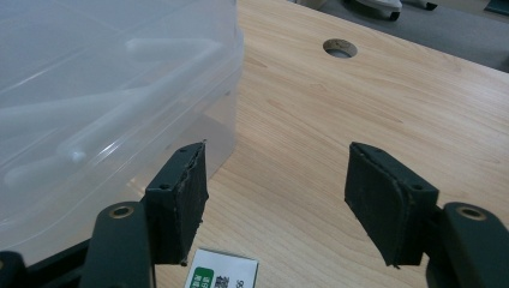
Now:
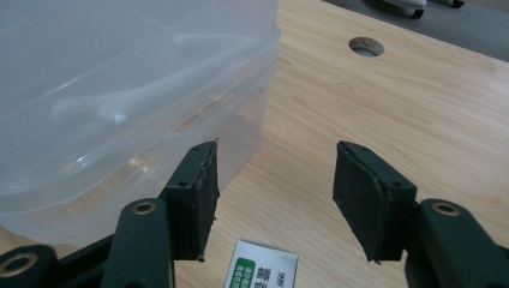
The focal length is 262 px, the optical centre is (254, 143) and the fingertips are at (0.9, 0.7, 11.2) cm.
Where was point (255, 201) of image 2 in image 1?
[228, 205]
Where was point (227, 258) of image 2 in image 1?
[188, 267]
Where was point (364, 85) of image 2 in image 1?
[337, 86]
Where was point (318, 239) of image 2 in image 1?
[292, 242]
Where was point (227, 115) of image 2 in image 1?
[195, 116]
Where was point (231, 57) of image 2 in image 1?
[194, 63]
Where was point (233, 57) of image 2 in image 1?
[197, 63]
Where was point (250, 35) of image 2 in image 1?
[213, 40]
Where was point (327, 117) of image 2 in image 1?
[301, 118]
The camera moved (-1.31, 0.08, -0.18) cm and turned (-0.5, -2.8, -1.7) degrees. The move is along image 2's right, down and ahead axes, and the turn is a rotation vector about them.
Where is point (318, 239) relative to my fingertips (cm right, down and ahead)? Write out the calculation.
Match in image 1: (292, 242)
Lens distortion: small
Without the rotation = (292, 242) rotated by (0.5, 2.8, 1.7) degrees = (302, 241)
Shift in x = 302 - 318 = -16 px
Pixels from centre = 302 - 254 = 48 px
Depth = (focal length × move right - pixels from centre × move ahead) / shift = (262 × (-1.31) - 48 × (-0.18)) / (-16) = (-343.22 - (-8.64)) / (-16) = -334.58 / (-16) = 20.9 cm
Right of the camera = (x - centre x) × depth / focal length = (318 - 254) × 20.9 / 262 = 5.1 cm
Down from the camera = (y - centre y) × depth / focal length = (239 - 143) × 20.9 / 262 = 7.7 cm
From the fingertips = (right, down, depth) - fingertips = (5.1, 7.7, 20.9) - (0.9, 0.7, 11.2) = (4.2, 7.0, 9.7) cm
Between the fingers? no
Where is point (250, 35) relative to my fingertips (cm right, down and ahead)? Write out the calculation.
Match in image 1: (213, 40)
Lens distortion: small
Without the rotation = (213, 40) rotated by (0.5, 2.8, 1.7) degrees = (229, 37)
Shift in x = 229 - 250 = -21 px
Pixels from centre = 229 - 254 = -25 px
Depth = (focal length × move right - pixels from centre × move ahead) / shift = (262 × (-1.31) - (-25) × (-0.18)) / (-21) = (-343.22 - 4.5) / (-21) = -347.72 / (-21) = 16.6 cm
Right of the camera = (x - centre x) × depth / focal length = (250 - 254) × 16.6 / 262 = -0.3 cm
Down from the camera = (y - centre y) × depth / focal length = (35 - 143) × 16.6 / 262 = -6.8 cm
From the fingertips = (right, down, depth) - fingertips = (-0.3, -6.8, 16.6) - (0.9, 0.7, 11.2) = (-1.2, -7.5, 5.4) cm
Between the fingers? no
